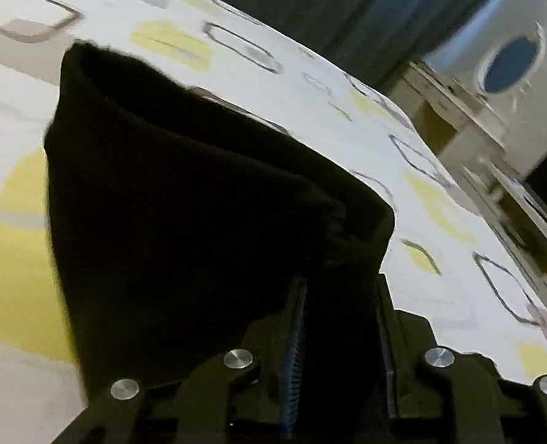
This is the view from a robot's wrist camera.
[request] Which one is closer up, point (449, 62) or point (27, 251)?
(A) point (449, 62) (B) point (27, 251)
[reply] B
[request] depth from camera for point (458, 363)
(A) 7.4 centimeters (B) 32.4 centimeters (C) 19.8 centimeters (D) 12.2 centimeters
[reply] A
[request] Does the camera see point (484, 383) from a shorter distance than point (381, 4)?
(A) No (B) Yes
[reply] B
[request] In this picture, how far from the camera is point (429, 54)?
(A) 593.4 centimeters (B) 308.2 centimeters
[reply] B
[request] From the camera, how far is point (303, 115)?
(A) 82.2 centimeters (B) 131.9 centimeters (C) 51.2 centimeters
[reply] A
